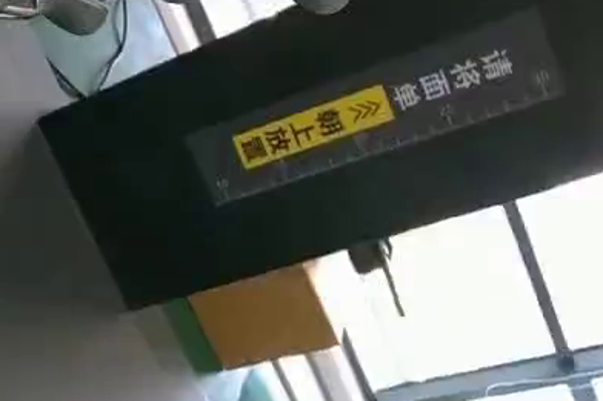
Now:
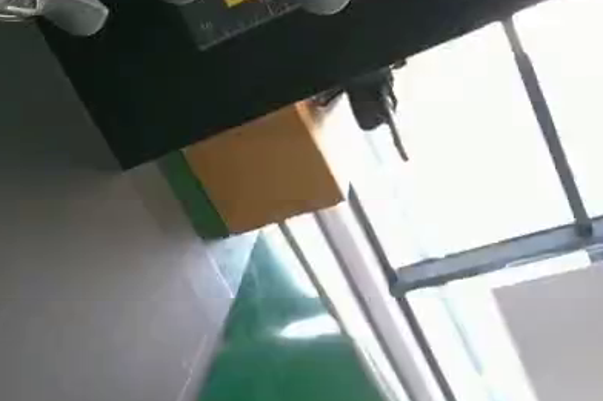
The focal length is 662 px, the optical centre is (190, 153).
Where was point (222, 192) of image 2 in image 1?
[219, 330]
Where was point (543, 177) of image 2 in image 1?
[524, 306]
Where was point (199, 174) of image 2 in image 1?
[200, 316]
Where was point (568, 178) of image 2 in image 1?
[549, 309]
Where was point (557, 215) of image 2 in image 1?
[539, 347]
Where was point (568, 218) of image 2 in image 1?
[549, 350]
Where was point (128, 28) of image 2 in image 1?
[147, 177]
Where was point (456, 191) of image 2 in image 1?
[437, 314]
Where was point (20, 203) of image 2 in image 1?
[32, 347]
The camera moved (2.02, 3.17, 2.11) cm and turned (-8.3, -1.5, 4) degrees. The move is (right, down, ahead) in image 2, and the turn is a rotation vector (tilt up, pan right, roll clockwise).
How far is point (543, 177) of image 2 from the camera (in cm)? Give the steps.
Same point in image 1: (524, 306)
Lens distortion: small
Corrected for the turn = (524, 306) rotated by (8.3, 1.5, -4) degrees = (546, 185)
Disparity in y = 185 − 177 = 8 px, too small to triangulate
Depth by eye ≈ 226.5 cm
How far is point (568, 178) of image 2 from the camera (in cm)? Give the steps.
Same point in image 1: (549, 309)
Lens distortion: small
Corrected for the turn = (549, 309) rotated by (8.3, 1.5, -4) degrees = (571, 186)
Disparity in y = 186 − 178 = 8 px, too small to triangulate
Depth by eye ≈ 222.4 cm
